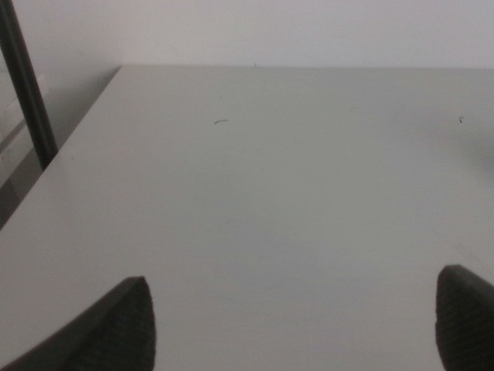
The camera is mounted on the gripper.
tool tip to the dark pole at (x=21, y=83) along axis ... 31.0 cm.
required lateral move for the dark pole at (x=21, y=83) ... Left.
